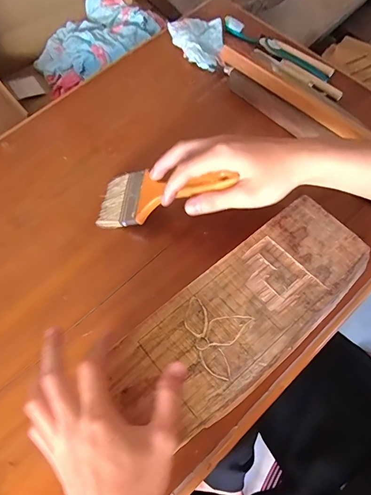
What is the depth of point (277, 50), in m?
0.539
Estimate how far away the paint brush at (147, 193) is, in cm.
41.8
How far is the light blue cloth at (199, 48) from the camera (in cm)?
55.0
